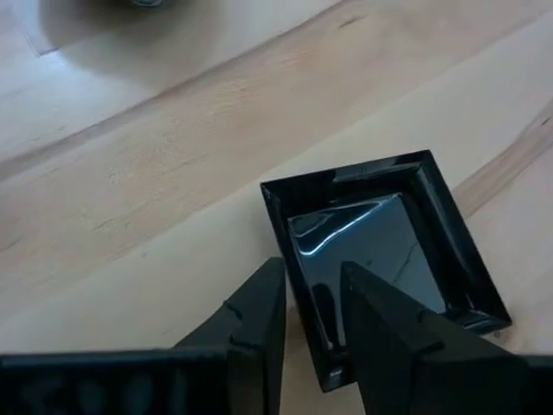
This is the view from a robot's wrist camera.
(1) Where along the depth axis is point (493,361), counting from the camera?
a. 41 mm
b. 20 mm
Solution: a
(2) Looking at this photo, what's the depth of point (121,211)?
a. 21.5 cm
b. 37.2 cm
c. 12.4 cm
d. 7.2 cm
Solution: c
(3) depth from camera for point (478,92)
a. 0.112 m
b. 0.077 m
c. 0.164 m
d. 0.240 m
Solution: c
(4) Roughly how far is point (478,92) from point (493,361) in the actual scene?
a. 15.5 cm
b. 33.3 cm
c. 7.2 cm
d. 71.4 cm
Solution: a
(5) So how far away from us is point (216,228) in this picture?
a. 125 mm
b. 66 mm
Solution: a
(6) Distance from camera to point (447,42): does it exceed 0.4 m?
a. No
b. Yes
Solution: a
